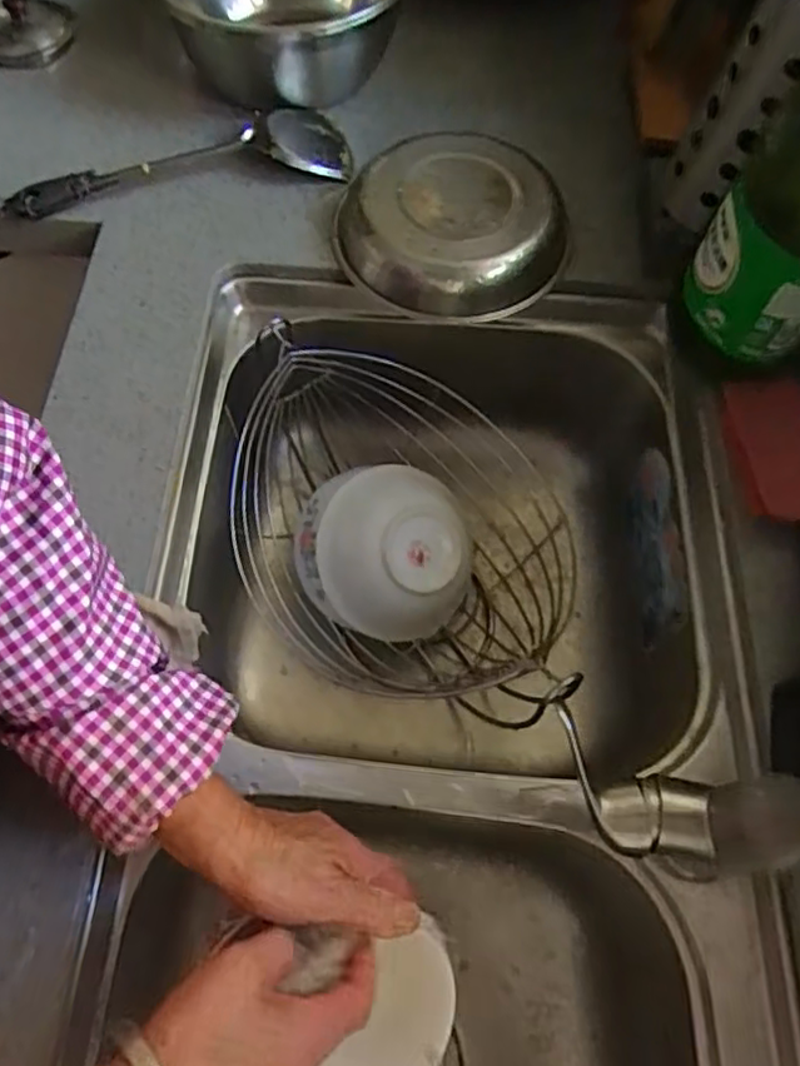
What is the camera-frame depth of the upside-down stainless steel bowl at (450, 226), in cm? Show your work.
Opposite edges: (333, 226), (569, 226)
True span across the line of sight ≈ 20.4 cm
Span in the image = 569 - 333 = 236 px
Focal length ≈ 770 px
Distance from the camera = focal length × true span / span in the image = 770 × 20.4 / 236 = 66.6 cm
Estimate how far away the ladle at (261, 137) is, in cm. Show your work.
Opposite edges: (7, 197), (352, 153)
True span across the line of sight ≈ 32.2 cm
Span in the image = √((352 - 7)² + (197 - 153)²) = 348 px
Distance from the camera = focal length × true span / span in the image = 770 × 32.2 / 348 = 71.2 cm
